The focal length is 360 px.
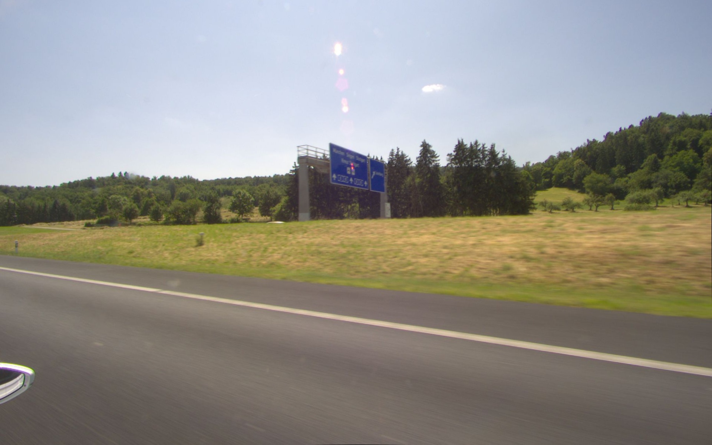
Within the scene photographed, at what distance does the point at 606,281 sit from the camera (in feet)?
33.1

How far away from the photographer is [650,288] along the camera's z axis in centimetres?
940

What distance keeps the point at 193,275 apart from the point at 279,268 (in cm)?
394

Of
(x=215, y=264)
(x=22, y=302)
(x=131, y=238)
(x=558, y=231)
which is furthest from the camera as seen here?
(x=131, y=238)

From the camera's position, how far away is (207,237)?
24.1 m

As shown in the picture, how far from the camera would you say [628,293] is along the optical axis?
894cm

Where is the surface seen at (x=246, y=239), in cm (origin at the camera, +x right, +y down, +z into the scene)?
(-665, 61, 2207)

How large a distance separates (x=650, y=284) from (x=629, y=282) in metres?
0.46

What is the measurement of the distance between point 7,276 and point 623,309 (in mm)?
17981

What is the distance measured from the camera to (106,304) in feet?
24.6

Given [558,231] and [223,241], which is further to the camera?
[223,241]

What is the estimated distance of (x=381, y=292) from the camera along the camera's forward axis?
29.6ft

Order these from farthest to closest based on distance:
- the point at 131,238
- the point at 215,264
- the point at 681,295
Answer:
1. the point at 131,238
2. the point at 215,264
3. the point at 681,295

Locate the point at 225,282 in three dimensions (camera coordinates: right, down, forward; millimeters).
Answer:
(-3891, 1497, 10790)

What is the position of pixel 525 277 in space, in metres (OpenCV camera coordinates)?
(5.11, 1.41, 11.02)

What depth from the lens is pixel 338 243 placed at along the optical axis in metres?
18.3

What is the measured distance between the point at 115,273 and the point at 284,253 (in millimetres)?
6873

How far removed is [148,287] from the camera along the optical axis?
9.61 meters

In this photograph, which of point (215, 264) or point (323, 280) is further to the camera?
point (215, 264)

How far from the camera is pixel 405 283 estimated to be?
1036 cm

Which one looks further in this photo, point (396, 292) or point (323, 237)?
point (323, 237)

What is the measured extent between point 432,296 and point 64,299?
8162mm

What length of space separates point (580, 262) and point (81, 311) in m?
12.9
